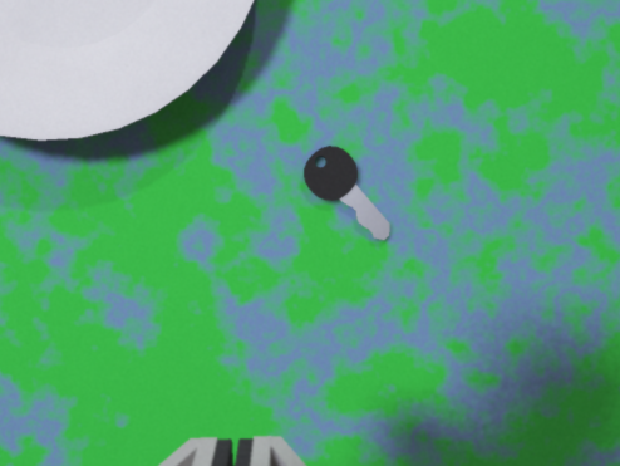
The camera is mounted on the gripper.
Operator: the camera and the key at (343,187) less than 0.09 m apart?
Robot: no
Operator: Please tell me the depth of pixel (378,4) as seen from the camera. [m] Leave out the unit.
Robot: 0.20
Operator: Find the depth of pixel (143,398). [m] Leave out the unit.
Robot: 0.20
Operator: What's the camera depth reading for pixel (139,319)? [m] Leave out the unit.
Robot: 0.20
